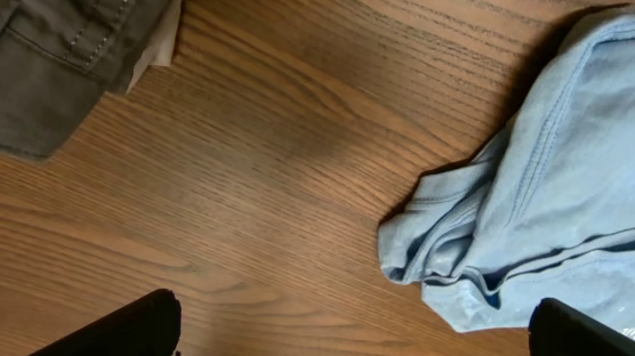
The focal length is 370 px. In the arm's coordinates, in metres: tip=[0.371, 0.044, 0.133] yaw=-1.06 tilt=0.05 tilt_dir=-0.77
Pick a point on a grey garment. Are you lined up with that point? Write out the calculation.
Grey garment: at (73, 19)
Spot straight below the gripper: (346, 137)
Offset right in the image ≈ -0.089 m
Offset up in the image ≈ 0.066 m
Image right, in the arm's axes = (cos(yaw), sin(yaw)) = (cos(-1.06), sin(-1.06)) = (0.489, -0.872)
Image up, in the arm's axes = (-sin(yaw), cos(yaw)) = (0.872, 0.489)
Move = offset right × image right + offset up × image up = -0.089 × (0.489, -0.872) + 0.066 × (0.872, 0.489) = (0.014, 0.110) m
New position = tip + move = (0.371, 0.044) + (0.014, 0.110) = (0.385, 0.154) m
Length of the move = √(0.014² + 0.110²) = 0.111 m
Lined up (within 0.02 m)? 0.111 ≥ 0.02, so no
